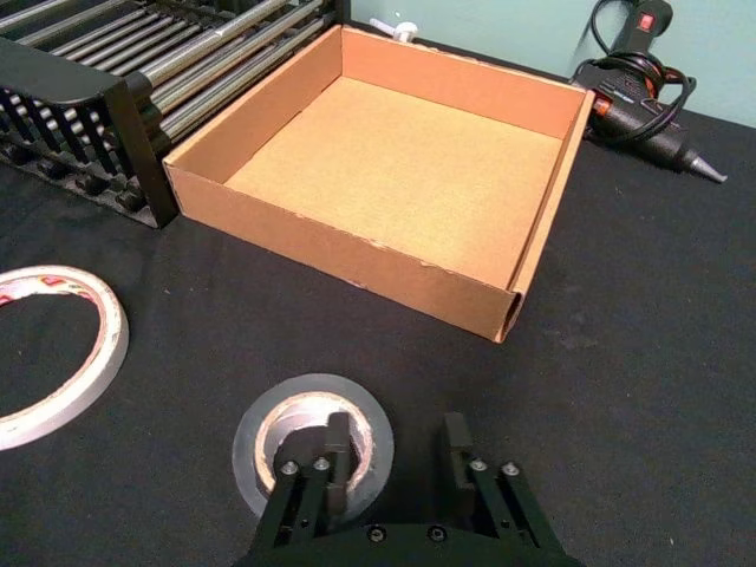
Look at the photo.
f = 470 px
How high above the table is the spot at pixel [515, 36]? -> 1.8cm
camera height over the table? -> 19.4cm
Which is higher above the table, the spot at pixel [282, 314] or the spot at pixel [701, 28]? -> the spot at pixel [701, 28]
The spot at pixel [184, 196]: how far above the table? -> 1.8cm
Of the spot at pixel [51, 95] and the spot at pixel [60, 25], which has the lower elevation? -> the spot at pixel [60, 25]
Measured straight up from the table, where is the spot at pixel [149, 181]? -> 3.3cm
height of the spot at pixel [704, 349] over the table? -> 0.0cm
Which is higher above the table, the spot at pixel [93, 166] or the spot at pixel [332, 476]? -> the spot at pixel [332, 476]
